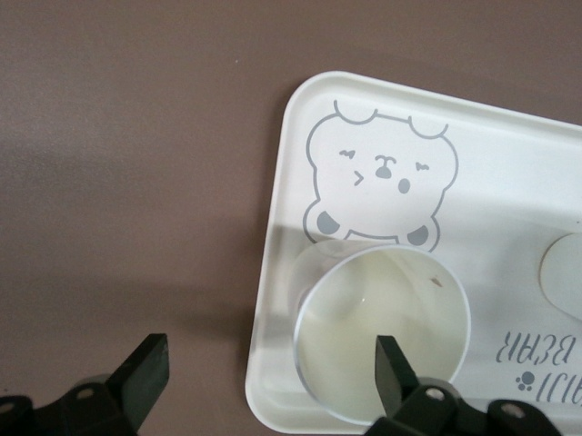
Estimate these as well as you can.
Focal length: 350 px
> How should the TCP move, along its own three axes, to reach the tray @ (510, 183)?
Right: 160 mm, up: 82 mm, forward: 85 mm.
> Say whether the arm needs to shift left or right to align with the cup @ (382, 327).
Right.
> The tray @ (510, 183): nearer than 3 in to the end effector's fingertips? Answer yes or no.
No.
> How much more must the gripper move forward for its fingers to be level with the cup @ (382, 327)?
About 48 mm.
